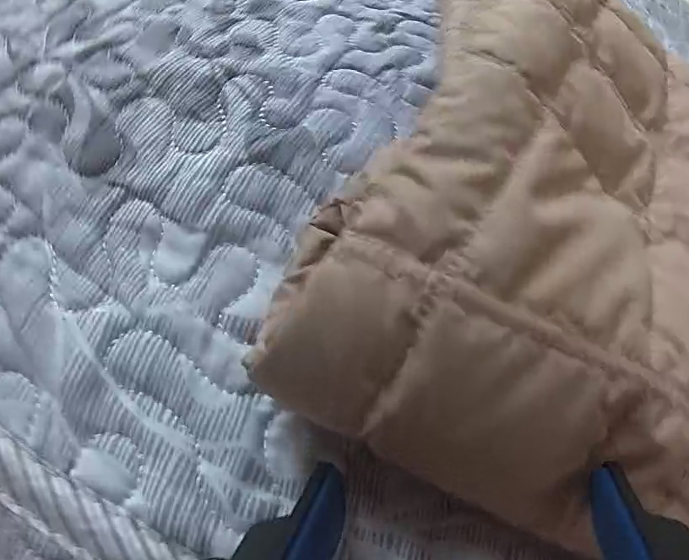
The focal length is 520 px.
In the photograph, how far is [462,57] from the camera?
13.5 centimetres

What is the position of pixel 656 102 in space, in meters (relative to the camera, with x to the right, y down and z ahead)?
(0.119, -0.076, 0.173)

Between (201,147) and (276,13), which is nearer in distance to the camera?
(201,147)

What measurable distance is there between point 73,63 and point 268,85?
3.26 inches

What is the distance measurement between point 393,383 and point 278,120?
11.3 cm

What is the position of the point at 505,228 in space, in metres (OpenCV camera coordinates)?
(0.035, -0.012, 0.111)

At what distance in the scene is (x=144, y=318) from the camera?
0.138 m

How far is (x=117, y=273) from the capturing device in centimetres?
14.3

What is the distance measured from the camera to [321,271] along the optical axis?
4.21 inches

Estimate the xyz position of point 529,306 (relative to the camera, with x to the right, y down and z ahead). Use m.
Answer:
(0.039, 0.005, 0.106)

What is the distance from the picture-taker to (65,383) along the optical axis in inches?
4.85

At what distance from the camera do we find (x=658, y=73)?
0.184m

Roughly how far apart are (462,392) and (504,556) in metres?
0.059

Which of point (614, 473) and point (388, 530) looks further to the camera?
point (388, 530)

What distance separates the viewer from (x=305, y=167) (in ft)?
0.564

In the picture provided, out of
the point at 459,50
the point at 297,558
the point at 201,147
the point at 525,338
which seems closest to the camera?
the point at 297,558

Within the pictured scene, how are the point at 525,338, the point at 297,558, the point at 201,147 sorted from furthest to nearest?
the point at 201,147, the point at 525,338, the point at 297,558

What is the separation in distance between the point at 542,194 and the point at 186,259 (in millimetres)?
100

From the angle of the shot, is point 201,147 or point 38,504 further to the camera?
point 201,147

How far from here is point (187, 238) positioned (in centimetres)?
15.3

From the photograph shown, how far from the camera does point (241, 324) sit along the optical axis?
0.143 metres

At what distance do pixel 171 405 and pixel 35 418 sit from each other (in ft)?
0.129
